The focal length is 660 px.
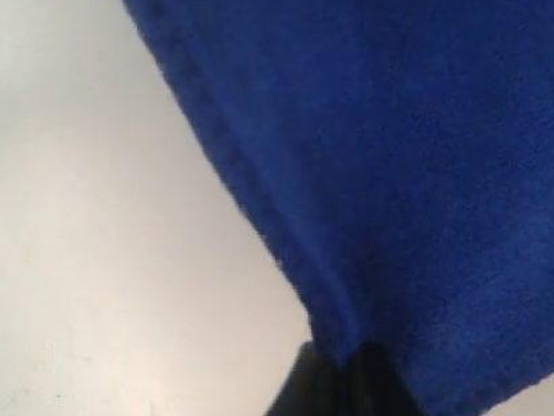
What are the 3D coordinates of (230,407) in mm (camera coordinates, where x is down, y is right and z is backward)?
(51, -12, -172)

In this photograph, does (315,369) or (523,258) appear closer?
(315,369)

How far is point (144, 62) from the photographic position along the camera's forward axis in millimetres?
135

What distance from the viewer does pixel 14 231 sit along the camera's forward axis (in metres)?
0.146

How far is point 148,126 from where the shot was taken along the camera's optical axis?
0.140 meters

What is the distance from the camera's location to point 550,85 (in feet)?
0.456

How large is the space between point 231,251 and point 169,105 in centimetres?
3.7

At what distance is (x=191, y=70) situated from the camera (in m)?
0.133

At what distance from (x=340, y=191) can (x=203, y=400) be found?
0.068m

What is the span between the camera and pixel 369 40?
5.30 inches

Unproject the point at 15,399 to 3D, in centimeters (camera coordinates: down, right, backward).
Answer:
(4.5, -6.1, -16.2)

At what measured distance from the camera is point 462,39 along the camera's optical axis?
5.33 inches

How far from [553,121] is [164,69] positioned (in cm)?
8.3

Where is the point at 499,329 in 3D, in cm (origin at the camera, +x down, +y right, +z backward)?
(2.7, 5.0, -14.4)

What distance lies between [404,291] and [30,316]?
8.4 cm

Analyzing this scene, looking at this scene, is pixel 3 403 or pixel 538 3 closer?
pixel 538 3

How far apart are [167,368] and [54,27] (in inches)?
3.24

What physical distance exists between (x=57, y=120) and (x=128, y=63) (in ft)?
0.060

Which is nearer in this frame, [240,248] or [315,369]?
[315,369]

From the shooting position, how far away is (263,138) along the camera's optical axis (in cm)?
13.8

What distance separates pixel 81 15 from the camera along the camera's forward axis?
130mm

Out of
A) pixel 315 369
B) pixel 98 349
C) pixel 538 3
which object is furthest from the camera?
pixel 98 349

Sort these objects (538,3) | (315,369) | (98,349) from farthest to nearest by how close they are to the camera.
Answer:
1. (98,349)
2. (538,3)
3. (315,369)
